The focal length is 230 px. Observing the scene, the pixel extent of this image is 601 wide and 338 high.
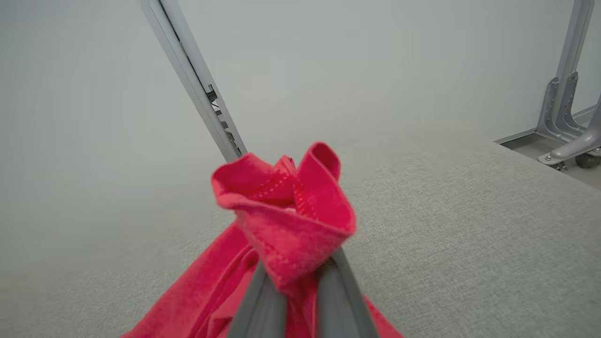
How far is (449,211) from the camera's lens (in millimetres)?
222

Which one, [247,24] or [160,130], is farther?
[160,130]

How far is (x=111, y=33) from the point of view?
0.471m

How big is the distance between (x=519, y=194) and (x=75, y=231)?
1.025 meters

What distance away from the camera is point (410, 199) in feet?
0.817

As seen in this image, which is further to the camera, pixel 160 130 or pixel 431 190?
pixel 160 130

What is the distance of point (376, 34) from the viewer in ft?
1.825

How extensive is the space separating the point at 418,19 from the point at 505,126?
1.601 feet

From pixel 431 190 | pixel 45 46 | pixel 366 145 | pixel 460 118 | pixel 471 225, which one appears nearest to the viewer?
pixel 471 225

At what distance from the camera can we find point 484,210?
0.211 meters

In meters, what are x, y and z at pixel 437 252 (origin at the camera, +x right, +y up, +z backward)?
(0.114, -0.054, -0.192)

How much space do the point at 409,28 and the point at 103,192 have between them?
92.2 centimetres

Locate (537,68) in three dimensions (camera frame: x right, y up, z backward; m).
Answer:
(0.705, 0.353, -0.653)

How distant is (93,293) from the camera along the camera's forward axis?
0.266 metres

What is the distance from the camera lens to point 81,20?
450 millimetres

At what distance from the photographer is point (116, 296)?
251mm

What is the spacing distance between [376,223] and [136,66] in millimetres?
609

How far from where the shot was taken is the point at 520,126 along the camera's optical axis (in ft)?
2.476

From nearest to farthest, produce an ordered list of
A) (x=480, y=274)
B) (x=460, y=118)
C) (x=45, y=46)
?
(x=480, y=274), (x=45, y=46), (x=460, y=118)

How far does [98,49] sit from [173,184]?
35.2cm

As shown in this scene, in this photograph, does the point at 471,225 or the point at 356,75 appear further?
the point at 356,75

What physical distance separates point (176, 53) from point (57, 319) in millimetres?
525

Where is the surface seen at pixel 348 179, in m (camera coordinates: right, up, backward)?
(0.065, 0.011, -0.313)
